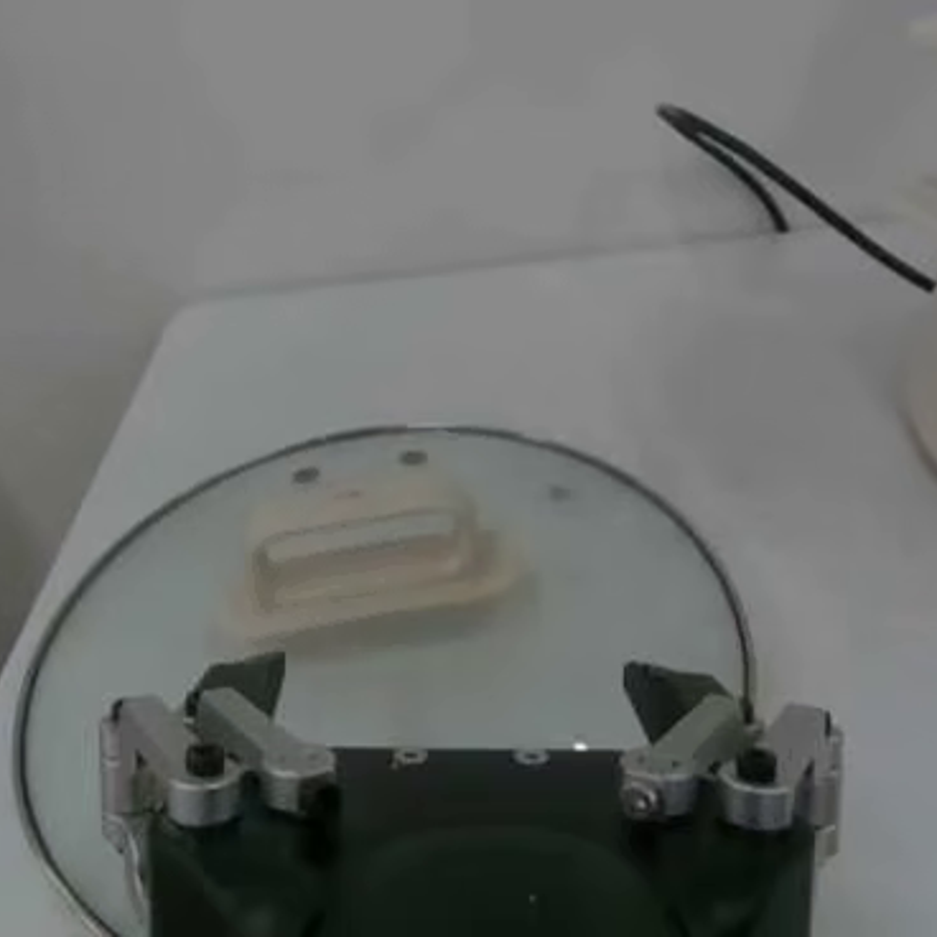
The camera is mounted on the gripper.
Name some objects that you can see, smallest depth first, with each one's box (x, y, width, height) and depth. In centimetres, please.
1. glass pot lid: [15, 428, 739, 506], 30.9 cm
2. black power cord: [657, 104, 280, 189], 51.3 cm

